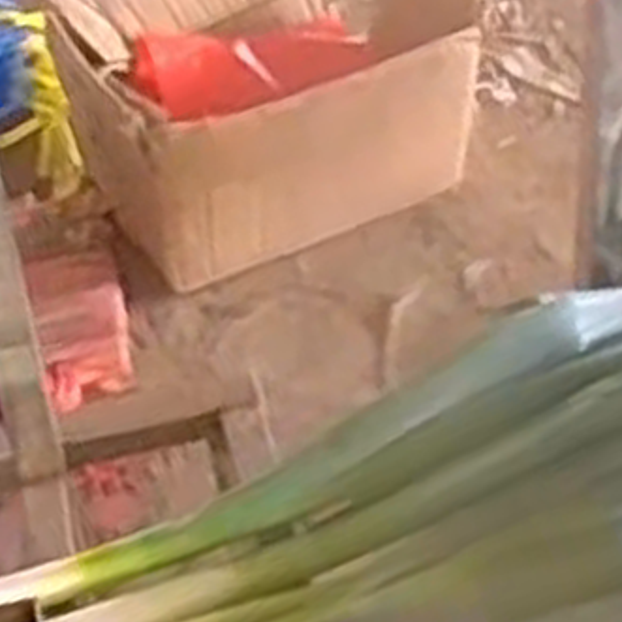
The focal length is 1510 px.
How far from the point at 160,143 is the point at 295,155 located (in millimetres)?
134

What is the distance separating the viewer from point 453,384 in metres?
0.822

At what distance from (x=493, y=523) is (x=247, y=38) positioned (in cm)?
74.5

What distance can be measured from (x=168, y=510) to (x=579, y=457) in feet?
1.385

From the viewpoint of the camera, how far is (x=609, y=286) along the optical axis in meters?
0.935

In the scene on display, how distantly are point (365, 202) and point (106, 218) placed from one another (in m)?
0.239

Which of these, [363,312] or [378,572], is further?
[363,312]

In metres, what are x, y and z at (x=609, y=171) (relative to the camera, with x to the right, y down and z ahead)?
(0.171, -0.080, 0.861)

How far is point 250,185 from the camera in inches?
49.56

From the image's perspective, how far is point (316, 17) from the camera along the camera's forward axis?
148.2 centimetres

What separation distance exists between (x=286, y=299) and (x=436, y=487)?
1.634ft

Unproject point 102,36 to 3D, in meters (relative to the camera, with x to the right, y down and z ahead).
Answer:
(-0.186, -0.244, 1.326)

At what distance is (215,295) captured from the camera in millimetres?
1311

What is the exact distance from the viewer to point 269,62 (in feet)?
4.808

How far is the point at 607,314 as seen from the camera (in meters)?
0.903

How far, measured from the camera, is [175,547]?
33.25 inches

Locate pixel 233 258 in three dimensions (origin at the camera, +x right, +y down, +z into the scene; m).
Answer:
(-0.067, -0.046, 1.314)

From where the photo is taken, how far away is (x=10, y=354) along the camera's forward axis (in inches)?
32.89

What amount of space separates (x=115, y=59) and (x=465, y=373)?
1.984ft

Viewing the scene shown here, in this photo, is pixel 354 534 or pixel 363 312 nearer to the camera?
pixel 354 534
